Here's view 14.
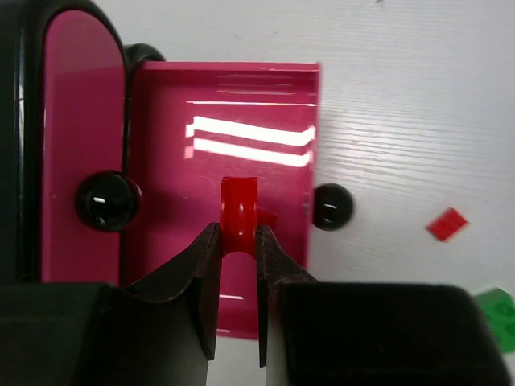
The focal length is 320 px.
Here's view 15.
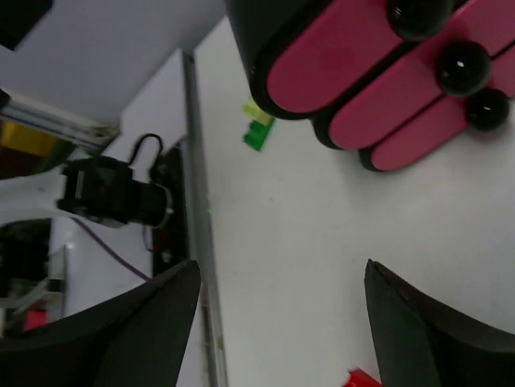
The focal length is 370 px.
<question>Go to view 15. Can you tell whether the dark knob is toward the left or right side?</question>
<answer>Right.</answer>
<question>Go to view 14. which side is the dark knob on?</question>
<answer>Left.</answer>
